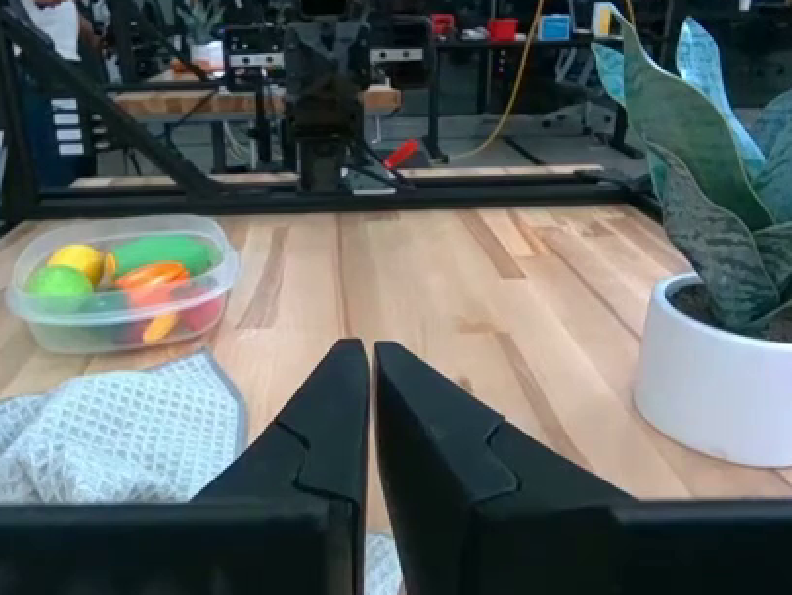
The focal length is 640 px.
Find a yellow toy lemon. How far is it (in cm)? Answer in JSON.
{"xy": [77, 257], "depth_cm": 47.6}
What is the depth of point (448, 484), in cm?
6.6
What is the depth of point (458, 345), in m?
0.465
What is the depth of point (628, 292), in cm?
53.7
